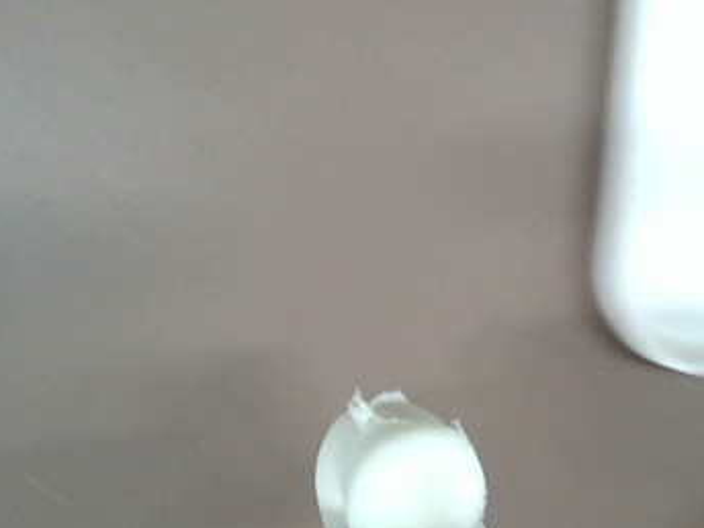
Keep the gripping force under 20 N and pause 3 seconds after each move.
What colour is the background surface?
It is a greyish brown.

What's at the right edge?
A smooth white object with a rounded corner

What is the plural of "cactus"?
Cacti or cactuses

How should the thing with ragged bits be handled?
Touch it gently and avoid pulling on the loose, torn-looking bits.

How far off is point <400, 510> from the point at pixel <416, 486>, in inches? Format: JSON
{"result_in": 0.2}

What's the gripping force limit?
The gripping force must stay under 20 N.

